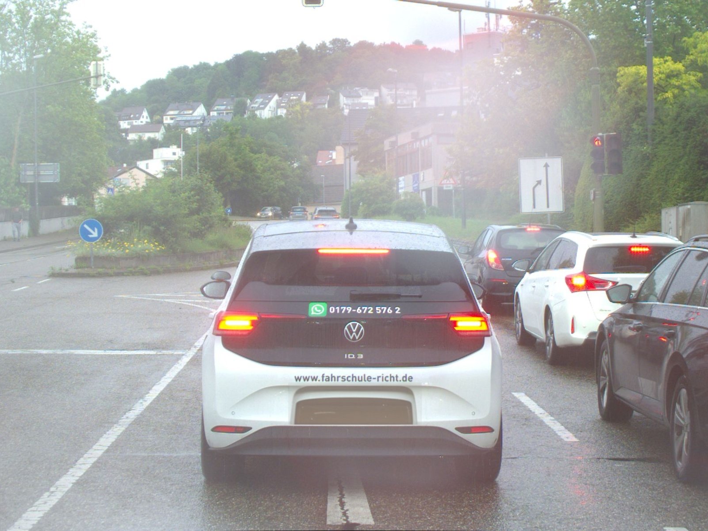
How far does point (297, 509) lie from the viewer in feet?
27.0

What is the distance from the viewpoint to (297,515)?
26.9ft

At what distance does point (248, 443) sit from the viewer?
8365 mm

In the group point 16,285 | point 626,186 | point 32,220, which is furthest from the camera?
point 32,220

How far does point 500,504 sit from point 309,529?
3.49 ft

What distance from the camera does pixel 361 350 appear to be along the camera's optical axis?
828cm

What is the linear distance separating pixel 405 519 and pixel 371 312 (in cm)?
114

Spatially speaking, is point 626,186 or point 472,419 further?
point 626,186

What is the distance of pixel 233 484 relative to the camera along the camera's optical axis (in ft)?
27.4

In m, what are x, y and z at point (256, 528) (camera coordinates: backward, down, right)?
(-8.20, 1.41, -0.53)

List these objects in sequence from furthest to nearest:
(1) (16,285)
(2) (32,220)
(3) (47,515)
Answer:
(2) (32,220)
(1) (16,285)
(3) (47,515)

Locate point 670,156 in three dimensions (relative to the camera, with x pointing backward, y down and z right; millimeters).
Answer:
(-33971, -2430, 7085)

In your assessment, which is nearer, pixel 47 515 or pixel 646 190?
pixel 47 515

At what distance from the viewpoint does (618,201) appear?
1413 inches

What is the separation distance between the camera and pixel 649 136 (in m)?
35.5

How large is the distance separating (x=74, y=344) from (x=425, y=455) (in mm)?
10982

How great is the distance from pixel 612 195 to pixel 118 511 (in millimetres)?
24701

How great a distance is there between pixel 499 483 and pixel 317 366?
1.20m

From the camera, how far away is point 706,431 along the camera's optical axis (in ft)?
27.5

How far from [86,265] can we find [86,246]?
24.8 inches

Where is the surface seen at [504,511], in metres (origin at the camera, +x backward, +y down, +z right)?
(-8.28, 1.33, 0.82)

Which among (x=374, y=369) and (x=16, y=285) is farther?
(x=16, y=285)

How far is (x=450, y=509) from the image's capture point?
27.2 ft
